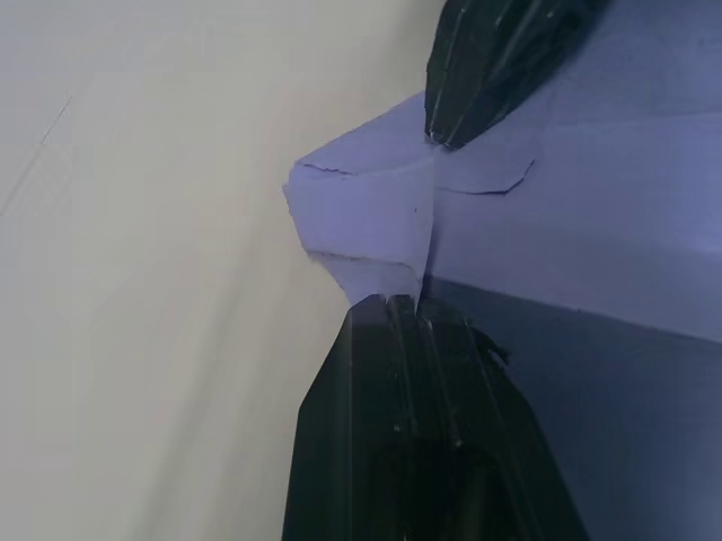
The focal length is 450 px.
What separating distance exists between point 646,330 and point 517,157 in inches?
1.72

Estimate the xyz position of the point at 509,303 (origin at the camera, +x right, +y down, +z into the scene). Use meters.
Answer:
(0.030, 0.007, 0.090)

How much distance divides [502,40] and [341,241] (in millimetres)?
55

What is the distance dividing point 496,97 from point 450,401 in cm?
6.5

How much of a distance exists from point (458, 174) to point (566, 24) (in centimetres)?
3.6

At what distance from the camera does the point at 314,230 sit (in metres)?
0.118

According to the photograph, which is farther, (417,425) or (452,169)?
(452,169)

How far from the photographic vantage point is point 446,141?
99mm

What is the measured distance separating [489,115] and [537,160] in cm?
1.4

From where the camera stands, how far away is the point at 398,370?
6.4cm

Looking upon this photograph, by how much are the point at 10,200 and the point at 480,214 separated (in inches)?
11.22

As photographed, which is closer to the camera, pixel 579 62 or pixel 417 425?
pixel 417 425

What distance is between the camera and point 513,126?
9.9cm

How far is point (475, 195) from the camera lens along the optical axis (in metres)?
0.099

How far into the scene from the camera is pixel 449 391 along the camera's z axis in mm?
61

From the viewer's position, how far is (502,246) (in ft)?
0.307

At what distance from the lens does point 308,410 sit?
62mm

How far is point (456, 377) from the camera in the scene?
63mm

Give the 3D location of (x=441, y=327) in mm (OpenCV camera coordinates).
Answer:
(13, 9, 71)

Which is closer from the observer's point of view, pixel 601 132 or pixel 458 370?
pixel 458 370

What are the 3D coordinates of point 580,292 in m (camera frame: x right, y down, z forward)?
(0.042, 0.004, 0.085)
